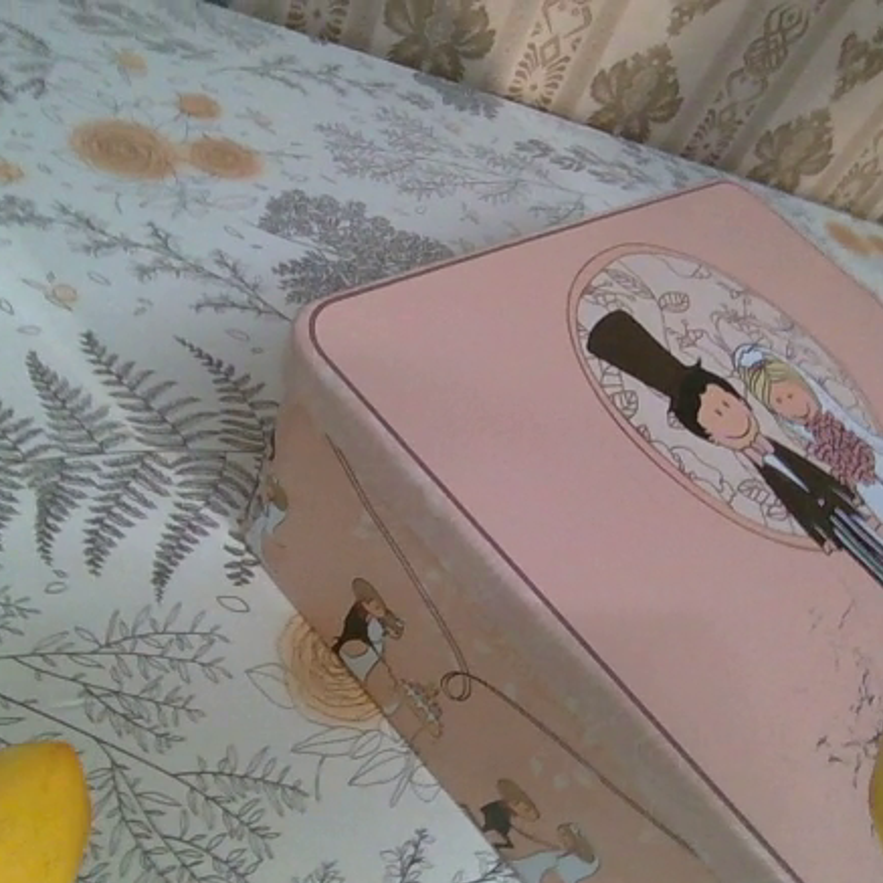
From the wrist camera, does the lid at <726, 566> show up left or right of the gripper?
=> Right
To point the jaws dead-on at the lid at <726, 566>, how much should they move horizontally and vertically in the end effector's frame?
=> Right by 0.061 m; down by 0.027 m
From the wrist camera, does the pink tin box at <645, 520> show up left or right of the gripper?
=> Right
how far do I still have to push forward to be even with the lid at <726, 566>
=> 0.091 m
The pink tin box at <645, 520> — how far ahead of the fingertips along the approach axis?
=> 0.094 m
